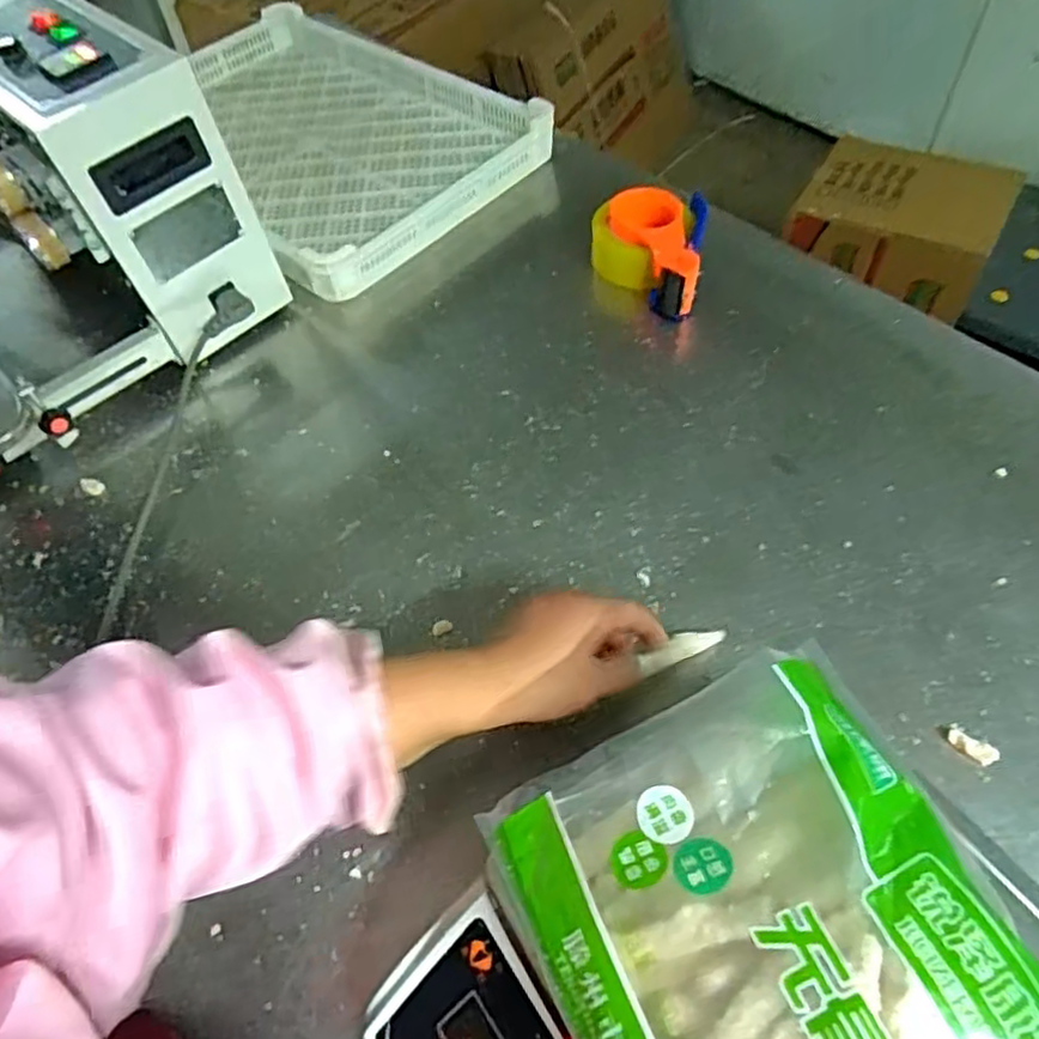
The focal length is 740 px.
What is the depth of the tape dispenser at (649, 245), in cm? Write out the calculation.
Edge pixels: (659, 186), (660, 316)
Actual span ≈ 14.2 cm
Span in pixels = √((660 − 659)² + (316 − 186)²) = 130 px
Distance = focal length × actual span ÷ span in pixels = 740 × 14.2 ÷ 130 = 80.8 cm
